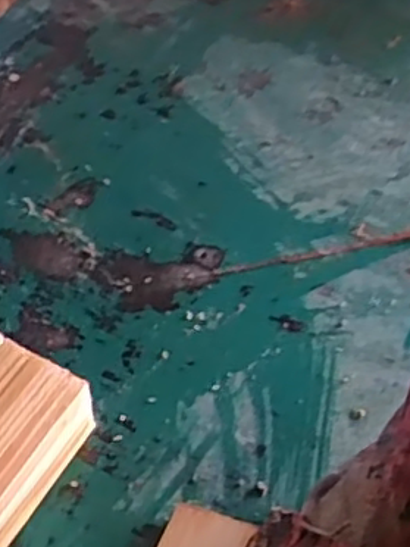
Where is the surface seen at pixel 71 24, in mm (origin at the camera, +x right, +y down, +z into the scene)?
(-152, -278, 976)

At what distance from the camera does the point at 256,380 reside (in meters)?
0.713

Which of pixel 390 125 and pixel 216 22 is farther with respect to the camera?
pixel 216 22

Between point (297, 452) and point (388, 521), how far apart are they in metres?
0.194

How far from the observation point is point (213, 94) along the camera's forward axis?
0.910 m

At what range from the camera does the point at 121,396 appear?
70.3 cm

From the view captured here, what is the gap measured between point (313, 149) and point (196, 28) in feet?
0.714

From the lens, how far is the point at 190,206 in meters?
0.827

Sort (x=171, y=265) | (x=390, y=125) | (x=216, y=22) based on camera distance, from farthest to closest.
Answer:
1. (x=216, y=22)
2. (x=390, y=125)
3. (x=171, y=265)

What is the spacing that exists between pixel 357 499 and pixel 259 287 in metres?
0.300

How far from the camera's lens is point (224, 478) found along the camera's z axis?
2.157 feet

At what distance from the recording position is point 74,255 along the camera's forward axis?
0.793m

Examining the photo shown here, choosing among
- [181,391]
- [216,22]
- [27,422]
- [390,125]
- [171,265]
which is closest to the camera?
[27,422]

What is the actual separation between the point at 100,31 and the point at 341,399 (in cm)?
51.3

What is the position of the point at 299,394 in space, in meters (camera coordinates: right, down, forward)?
(0.080, 0.103, 0.704)

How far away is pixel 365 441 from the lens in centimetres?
67.7

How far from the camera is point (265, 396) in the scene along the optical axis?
70.2cm

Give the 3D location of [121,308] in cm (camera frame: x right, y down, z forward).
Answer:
(-7.7, 3.2, 75.8)

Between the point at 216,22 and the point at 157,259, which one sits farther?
the point at 216,22

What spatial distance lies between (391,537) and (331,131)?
1.645 feet

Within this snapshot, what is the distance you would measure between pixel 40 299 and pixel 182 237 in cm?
14.9

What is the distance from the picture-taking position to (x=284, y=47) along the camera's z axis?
0.952 m

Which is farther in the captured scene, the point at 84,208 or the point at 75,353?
the point at 84,208
